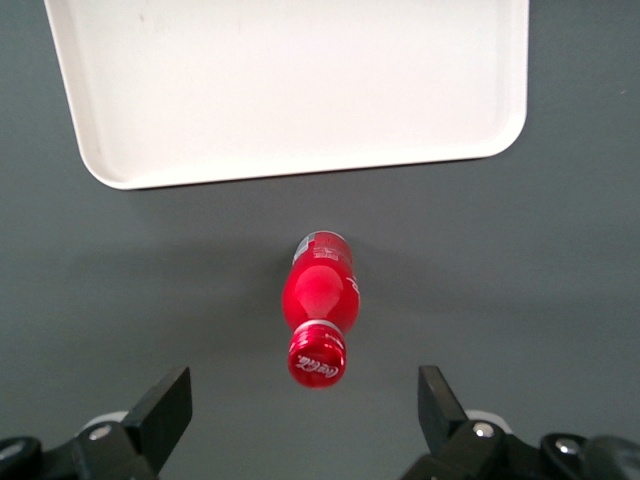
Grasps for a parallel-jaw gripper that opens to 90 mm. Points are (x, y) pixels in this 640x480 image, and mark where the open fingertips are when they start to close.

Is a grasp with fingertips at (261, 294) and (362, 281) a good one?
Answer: No

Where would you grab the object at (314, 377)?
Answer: [[272, 333], [364, 336]]

